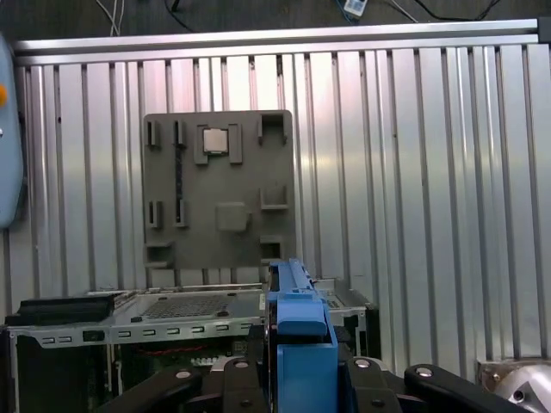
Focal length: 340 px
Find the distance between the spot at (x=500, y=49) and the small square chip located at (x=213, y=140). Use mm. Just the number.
438
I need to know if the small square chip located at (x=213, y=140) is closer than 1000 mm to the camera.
Yes.
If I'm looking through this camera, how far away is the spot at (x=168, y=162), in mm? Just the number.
475
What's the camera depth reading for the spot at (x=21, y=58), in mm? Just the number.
483
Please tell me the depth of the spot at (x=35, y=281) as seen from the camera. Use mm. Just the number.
479
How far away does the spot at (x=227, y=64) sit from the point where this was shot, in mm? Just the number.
489
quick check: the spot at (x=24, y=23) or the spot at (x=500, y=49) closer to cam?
spot at (x=500, y=49)
